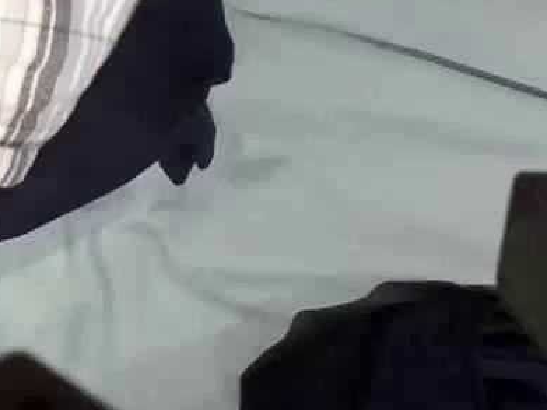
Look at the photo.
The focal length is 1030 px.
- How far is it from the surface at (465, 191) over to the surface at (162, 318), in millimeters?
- 184 mm
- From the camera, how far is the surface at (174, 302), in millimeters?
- 595 mm
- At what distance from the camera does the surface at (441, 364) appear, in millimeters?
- 617 mm
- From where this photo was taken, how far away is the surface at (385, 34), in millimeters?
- 569 mm
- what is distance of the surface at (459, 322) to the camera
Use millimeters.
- 617 mm
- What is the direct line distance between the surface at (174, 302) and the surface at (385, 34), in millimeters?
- 189 mm
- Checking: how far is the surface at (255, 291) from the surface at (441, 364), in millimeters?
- 108 mm
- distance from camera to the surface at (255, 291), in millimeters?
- 606 mm
